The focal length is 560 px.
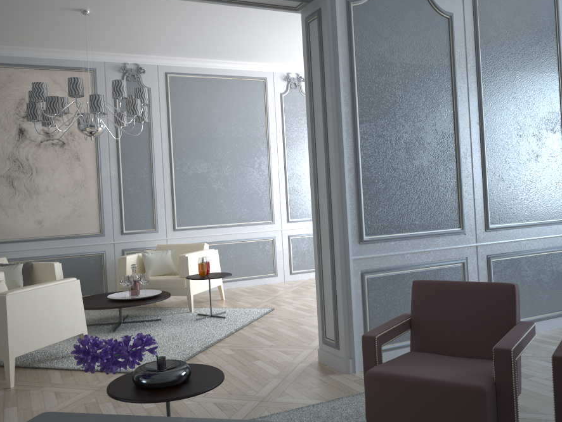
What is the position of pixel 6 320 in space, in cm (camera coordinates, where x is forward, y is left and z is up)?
(339, 164, -65)

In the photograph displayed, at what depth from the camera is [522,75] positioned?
3906mm

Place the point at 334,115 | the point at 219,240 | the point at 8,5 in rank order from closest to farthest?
the point at 334,115, the point at 8,5, the point at 219,240

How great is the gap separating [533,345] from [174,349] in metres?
2.41

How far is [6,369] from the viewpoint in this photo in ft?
11.1

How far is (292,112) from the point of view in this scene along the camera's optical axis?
23.6ft

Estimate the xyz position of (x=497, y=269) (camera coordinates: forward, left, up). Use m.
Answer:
(3.78, -1.46, -0.39)

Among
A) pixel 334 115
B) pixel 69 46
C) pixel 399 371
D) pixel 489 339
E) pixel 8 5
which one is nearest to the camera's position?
pixel 399 371

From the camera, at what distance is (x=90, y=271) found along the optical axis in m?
6.13

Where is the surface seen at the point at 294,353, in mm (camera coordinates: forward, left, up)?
(3758, -87, -948)

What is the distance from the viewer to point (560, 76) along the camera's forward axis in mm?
4063

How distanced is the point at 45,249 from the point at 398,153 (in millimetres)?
4121

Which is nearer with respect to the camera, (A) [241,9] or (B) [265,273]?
(A) [241,9]

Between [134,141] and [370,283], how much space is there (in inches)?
154

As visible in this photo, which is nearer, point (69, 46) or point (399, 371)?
point (399, 371)

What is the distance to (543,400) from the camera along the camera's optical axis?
8.80 feet

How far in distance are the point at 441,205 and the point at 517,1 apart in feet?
5.25

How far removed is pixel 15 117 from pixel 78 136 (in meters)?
0.63

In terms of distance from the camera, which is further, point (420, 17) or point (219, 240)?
point (219, 240)

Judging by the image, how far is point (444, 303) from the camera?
2.44 m

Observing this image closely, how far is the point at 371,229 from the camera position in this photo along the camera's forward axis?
3.34m

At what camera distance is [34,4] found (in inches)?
182

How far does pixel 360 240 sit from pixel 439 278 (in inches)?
25.5
